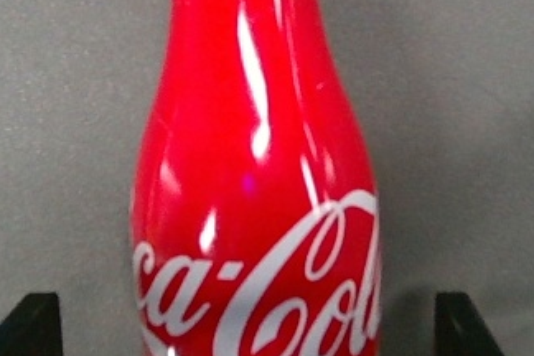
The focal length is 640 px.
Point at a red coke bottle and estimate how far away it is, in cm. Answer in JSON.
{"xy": [259, 185], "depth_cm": 10.7}
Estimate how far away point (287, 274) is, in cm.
10.8
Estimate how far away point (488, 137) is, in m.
0.154
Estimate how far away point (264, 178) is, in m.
0.108
